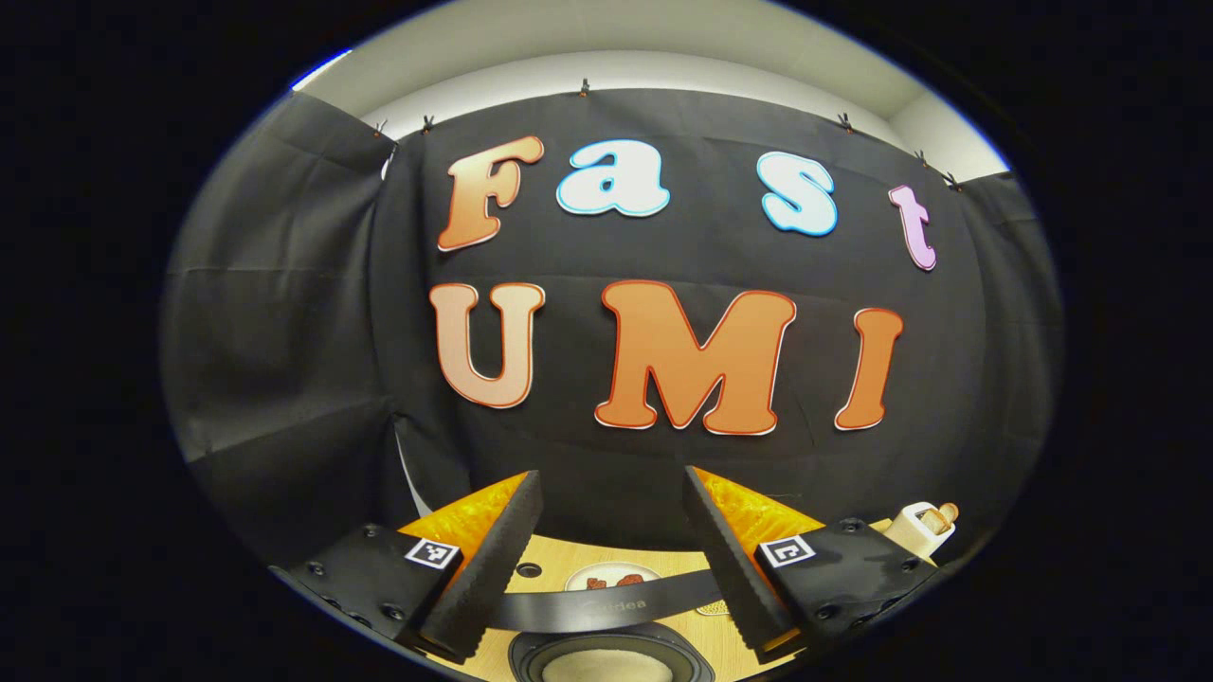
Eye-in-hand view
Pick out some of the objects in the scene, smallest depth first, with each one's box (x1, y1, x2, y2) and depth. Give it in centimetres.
blue letter cutout: [757, 152, 838, 236]; 47.9 cm
blue letter cutout: [556, 139, 670, 217]; 54.7 cm
orange letter cutout: [595, 280, 796, 436]; 55.4 cm
orange letter cutout: [438, 135, 544, 252]; 60.0 cm
orange letter cutout: [429, 283, 545, 409]; 60.6 cm

